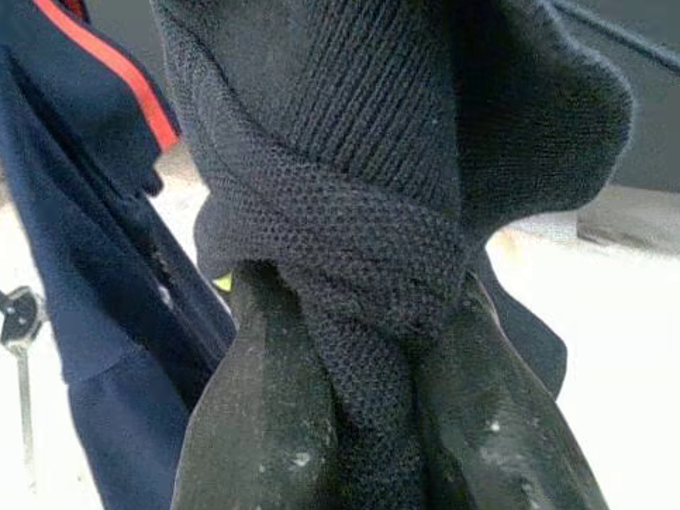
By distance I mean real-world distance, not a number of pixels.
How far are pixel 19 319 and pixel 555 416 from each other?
759 mm

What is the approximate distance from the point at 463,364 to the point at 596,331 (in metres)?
0.988

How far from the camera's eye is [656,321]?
961mm

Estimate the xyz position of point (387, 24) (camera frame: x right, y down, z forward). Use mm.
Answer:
(5, -25, 62)

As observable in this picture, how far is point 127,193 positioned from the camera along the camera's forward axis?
31.6cm

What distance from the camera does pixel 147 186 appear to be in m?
0.336

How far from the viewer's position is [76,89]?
28.5 centimetres

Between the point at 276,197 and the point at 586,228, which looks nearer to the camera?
the point at 276,197

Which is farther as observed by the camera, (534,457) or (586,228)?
(586,228)

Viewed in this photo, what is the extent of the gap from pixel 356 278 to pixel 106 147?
28.1 cm

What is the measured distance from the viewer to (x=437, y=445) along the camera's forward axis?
5.9cm

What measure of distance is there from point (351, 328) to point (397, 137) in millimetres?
22

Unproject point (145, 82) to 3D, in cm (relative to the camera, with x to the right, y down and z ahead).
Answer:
(-11.3, -10.0, 32.5)

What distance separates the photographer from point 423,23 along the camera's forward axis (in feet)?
0.207

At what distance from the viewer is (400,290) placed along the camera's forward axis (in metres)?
0.062

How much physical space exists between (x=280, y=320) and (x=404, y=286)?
0.049ft

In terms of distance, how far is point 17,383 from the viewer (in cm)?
69.6

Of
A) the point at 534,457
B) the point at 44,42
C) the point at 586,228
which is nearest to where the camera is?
the point at 534,457

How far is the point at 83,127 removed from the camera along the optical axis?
0.288m

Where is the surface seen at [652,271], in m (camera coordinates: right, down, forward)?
(0.552, 0.029, 1.033)

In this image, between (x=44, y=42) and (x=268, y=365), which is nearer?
(x=268, y=365)

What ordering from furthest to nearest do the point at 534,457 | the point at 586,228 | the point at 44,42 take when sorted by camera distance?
the point at 586,228 → the point at 44,42 → the point at 534,457

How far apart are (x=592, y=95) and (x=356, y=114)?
30 millimetres
